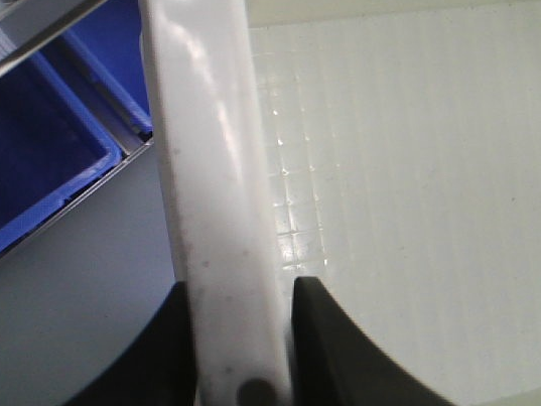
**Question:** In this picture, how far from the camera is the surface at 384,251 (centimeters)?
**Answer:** 31.4 cm.

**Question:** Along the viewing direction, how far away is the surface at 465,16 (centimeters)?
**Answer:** 33.1 cm.

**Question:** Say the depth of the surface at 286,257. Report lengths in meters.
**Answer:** 0.292 m.

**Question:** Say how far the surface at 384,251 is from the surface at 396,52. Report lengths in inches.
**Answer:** 4.9 in.

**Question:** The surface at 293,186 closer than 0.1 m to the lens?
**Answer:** No.

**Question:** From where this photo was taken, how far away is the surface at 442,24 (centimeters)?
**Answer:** 32.7 cm.

